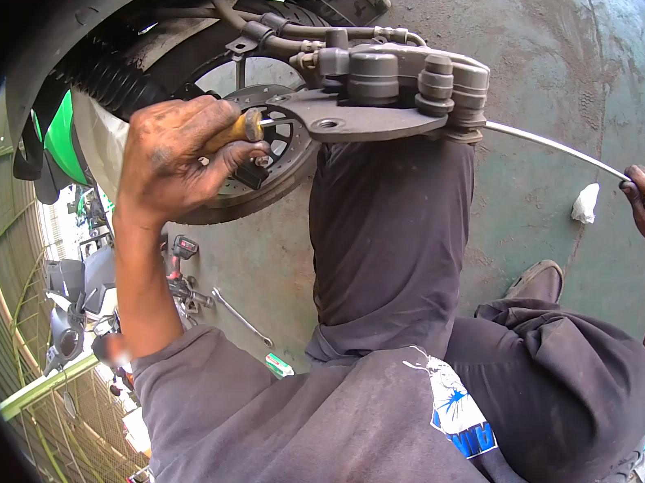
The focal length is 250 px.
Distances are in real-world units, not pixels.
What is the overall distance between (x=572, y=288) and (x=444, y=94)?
519 millimetres

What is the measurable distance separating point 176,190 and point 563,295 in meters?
0.63

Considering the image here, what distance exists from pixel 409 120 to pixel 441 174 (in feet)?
0.31

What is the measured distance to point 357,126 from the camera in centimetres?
11.1

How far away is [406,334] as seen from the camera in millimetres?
280

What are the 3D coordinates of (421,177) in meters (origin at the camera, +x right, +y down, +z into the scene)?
(0.081, -0.053, 0.193)

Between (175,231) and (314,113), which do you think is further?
(175,231)

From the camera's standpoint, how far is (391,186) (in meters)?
0.20

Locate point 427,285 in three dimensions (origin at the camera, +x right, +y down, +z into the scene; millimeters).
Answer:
(105, 45, 236)

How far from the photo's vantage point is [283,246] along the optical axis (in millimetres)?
743

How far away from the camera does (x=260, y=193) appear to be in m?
0.52

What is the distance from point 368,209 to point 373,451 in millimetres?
204

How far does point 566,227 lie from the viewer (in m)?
0.31

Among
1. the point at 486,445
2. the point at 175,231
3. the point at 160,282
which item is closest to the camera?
the point at 486,445

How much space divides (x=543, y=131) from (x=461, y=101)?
1.261 ft

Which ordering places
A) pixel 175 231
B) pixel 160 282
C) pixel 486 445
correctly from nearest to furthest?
pixel 486 445 → pixel 160 282 → pixel 175 231

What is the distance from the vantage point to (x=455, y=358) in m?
0.25

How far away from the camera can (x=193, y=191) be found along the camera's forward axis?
16.7cm

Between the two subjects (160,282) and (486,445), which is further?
(160,282)

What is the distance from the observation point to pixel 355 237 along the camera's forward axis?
238 mm

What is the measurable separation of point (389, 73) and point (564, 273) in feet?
1.68

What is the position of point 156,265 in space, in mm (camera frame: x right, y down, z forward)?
(-159, 21, 201)

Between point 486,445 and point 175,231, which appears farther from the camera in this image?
point 175,231
